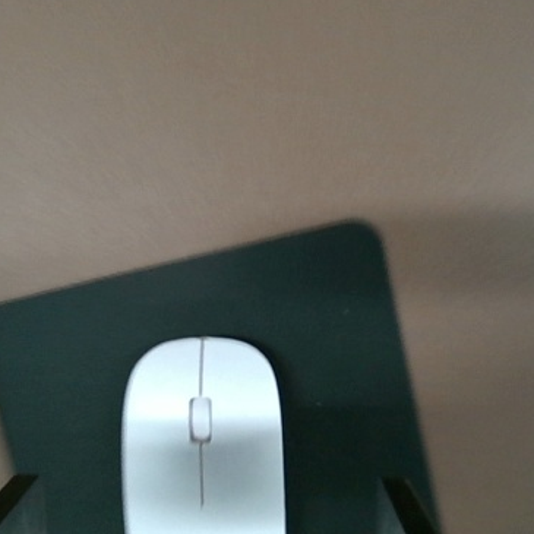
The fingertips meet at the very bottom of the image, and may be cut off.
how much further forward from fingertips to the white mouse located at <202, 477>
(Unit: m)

Roughly 0.03 m ahead of the tips.

